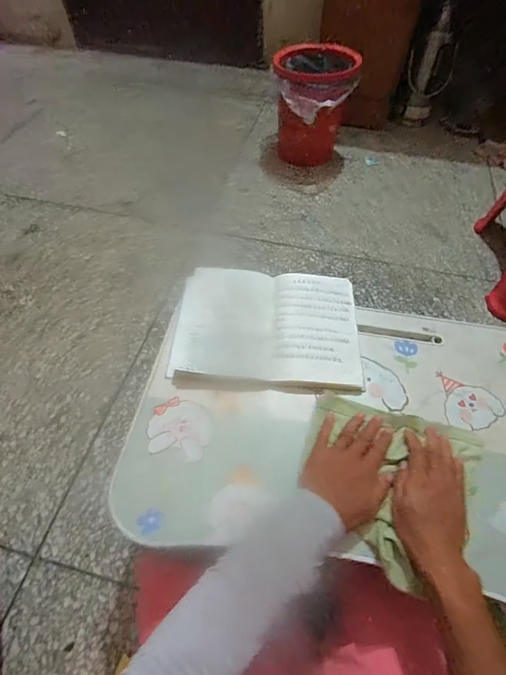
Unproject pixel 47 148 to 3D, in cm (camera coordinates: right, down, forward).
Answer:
(-67.6, -61.8, 115.7)

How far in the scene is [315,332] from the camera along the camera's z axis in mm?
549

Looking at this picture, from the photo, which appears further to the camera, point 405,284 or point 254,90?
point 254,90

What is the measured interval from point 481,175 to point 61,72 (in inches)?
65.89

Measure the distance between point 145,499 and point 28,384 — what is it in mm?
501

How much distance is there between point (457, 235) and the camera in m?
1.01

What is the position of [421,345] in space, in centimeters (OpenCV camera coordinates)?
(26.6, 1.3, 55.6)

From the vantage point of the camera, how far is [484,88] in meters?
1.15

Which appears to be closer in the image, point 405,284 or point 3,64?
point 405,284

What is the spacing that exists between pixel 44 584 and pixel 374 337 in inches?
26.08

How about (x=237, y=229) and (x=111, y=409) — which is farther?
(x=237, y=229)

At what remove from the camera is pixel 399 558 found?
0.38m

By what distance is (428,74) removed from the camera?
1149 millimetres

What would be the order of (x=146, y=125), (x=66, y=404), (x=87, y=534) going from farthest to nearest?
(x=146, y=125) > (x=66, y=404) > (x=87, y=534)

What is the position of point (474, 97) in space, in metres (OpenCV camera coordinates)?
(0.736, -0.796, 1.169)

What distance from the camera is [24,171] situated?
1.10 metres

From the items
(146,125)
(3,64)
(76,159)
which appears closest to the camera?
(76,159)

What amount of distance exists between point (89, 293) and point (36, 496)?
1.544ft

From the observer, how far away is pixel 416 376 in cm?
52.7

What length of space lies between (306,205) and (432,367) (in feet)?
2.37

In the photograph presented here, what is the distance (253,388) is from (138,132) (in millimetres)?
1191

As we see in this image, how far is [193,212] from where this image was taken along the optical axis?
1062 mm

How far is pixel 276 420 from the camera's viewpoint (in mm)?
477
